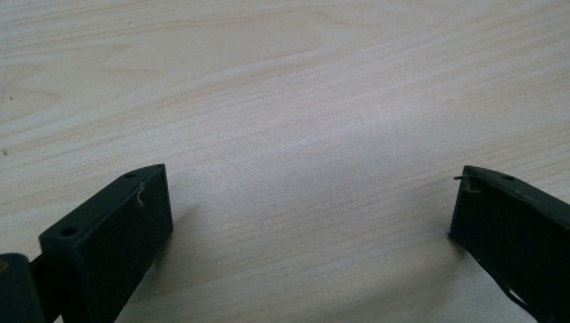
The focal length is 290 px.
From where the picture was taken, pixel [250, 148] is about 13.1 cm away.
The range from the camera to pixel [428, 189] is 12.6 cm.
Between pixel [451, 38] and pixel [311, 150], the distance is 9.7 cm.
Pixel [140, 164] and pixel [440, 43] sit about 15.9 cm from each other.
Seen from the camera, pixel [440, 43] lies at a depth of 14.9 cm.
